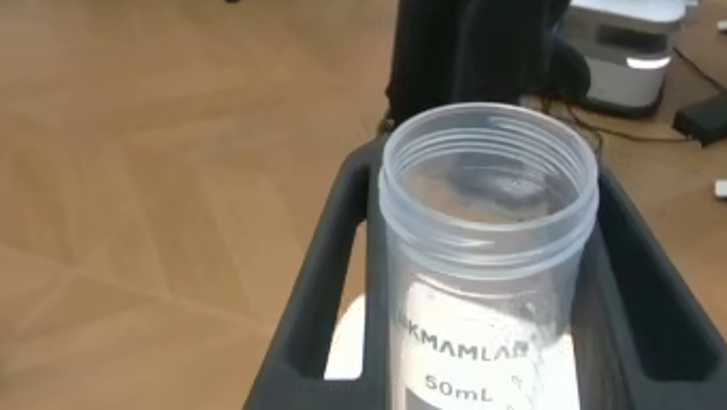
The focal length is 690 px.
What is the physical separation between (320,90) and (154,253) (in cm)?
69.4

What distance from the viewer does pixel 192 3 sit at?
7.472ft

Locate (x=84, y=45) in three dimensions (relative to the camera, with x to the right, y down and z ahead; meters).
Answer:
(-0.805, -0.462, 2.048)

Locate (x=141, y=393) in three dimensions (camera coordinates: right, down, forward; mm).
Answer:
(-359, 308, 1157)

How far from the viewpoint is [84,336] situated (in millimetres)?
1248

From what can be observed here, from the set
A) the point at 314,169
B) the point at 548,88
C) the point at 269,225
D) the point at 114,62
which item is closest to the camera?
the point at 269,225

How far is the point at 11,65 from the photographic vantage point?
1.965 m

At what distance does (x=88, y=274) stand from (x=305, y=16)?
1189 mm

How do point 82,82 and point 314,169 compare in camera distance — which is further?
point 82,82

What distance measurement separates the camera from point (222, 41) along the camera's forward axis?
2087mm

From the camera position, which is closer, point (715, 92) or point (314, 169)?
point (314, 169)

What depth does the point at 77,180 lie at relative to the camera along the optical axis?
157.8 cm

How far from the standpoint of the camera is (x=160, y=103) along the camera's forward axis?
1822 millimetres

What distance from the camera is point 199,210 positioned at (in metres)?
1.502

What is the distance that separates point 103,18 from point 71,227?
0.975 meters

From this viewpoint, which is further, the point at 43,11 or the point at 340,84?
the point at 43,11

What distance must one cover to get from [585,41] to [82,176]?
4.140 ft

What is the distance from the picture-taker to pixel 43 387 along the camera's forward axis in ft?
3.826

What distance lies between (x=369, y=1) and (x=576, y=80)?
853mm

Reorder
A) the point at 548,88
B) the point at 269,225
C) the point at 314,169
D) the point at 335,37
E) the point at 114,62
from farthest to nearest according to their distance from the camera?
the point at 335,37 > the point at 114,62 > the point at 548,88 > the point at 314,169 > the point at 269,225

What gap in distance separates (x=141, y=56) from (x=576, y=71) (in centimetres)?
121.6

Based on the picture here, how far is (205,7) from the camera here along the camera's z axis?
7.387 feet

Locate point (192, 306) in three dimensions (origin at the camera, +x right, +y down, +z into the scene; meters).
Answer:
(-0.311, 0.186, 1.300)
